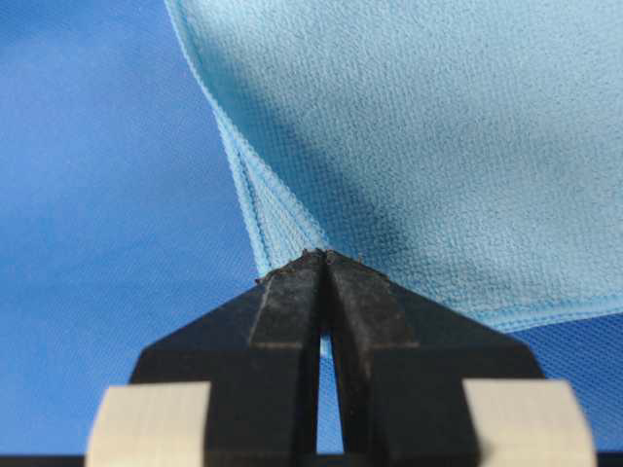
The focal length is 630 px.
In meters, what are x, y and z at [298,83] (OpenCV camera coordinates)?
(-0.003, -0.045, 0.177)

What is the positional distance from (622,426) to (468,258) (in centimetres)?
5.8

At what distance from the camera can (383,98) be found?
17.6 centimetres

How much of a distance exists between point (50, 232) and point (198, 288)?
0.051 metres

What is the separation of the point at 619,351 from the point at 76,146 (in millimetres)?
159

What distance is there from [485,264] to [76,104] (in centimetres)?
12.5

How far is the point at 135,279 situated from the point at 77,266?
0.020m

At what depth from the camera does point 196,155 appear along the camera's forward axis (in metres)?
0.174

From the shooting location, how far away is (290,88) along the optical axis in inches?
6.98

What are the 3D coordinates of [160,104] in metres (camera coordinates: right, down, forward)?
(-0.041, -0.039, 0.176)

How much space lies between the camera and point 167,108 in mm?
175

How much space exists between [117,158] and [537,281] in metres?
0.123

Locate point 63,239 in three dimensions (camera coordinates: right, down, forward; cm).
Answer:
(-7.3, -0.1, 18.9)

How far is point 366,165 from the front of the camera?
0.176 m

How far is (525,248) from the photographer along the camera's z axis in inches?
6.79

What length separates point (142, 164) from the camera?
17.8cm

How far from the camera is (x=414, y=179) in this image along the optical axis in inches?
6.89

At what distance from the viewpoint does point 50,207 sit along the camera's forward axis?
0.189 meters
